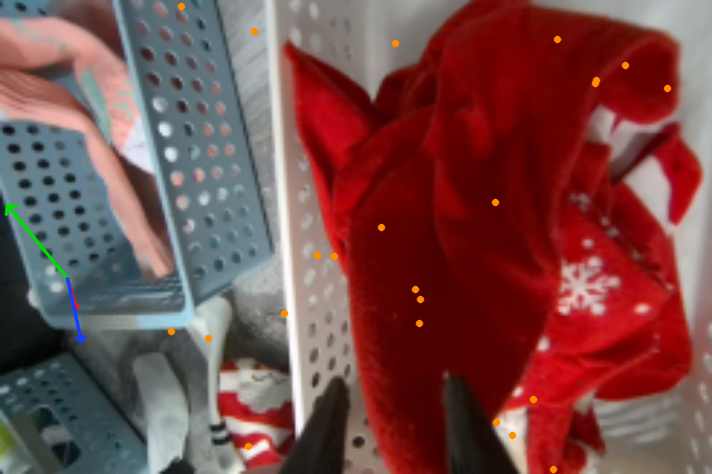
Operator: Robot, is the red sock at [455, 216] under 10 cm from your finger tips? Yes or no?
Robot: yes
